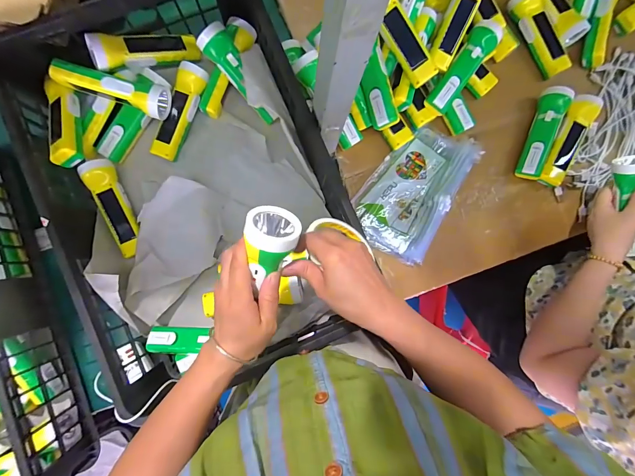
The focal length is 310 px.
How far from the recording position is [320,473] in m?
0.21

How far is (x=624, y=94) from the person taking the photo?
0.61 m

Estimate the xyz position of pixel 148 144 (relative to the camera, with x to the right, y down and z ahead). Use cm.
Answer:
(-30.0, -16.6, 55.9)

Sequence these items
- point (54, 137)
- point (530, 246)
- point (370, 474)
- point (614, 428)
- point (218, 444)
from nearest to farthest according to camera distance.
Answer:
point (370, 474), point (218, 444), point (614, 428), point (54, 137), point (530, 246)

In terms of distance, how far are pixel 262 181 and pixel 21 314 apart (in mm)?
425

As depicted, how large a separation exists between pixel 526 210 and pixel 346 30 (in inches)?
20.15

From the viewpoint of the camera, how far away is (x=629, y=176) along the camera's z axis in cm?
49.0

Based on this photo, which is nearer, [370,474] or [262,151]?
[370,474]

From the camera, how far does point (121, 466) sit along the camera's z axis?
0.30m

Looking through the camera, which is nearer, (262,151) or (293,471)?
(293,471)

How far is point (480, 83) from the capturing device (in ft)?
1.90

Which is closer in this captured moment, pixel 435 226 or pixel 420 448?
pixel 420 448

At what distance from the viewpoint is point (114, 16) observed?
0.47m

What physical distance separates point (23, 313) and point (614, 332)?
0.95 meters

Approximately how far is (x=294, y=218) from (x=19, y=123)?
0.46 m

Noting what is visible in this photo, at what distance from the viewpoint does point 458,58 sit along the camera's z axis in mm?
552

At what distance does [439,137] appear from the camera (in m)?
0.60

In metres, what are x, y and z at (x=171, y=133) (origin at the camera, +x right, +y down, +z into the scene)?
(-0.254, -0.182, 0.546)

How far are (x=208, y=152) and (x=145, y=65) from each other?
0.17 m

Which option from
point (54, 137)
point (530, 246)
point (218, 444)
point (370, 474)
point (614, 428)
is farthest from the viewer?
point (530, 246)

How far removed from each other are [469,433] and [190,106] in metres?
0.60

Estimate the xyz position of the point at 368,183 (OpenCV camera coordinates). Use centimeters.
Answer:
(9.5, -10.0, 58.2)

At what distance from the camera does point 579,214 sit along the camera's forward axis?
23.83 inches
